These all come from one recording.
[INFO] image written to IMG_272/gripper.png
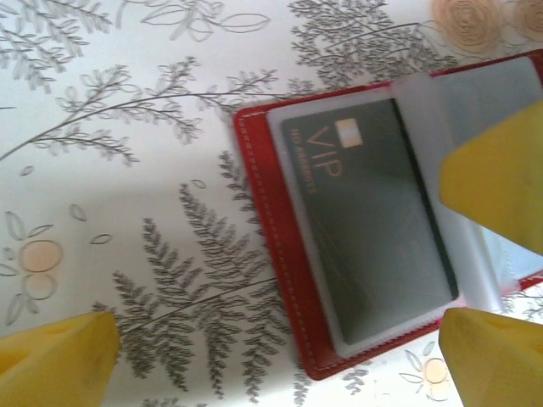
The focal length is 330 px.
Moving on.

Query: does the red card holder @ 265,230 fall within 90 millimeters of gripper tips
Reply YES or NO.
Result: YES
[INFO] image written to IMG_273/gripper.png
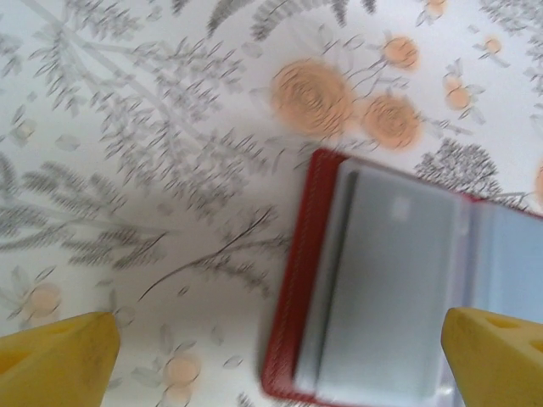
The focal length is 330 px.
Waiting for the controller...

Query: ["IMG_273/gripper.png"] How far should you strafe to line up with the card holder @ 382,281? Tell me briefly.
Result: Estimate: 46 millimeters to the right.
